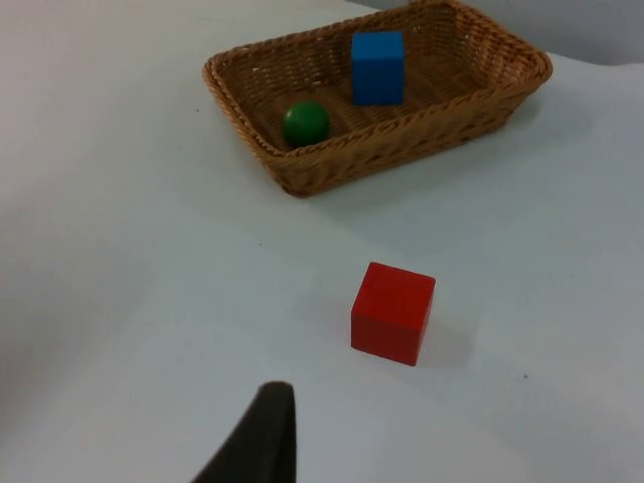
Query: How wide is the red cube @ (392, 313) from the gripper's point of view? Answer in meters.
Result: About 0.051 m.
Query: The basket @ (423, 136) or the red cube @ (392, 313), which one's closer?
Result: Going with the red cube.
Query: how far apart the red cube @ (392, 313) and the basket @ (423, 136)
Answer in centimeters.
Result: approx 21.1 cm
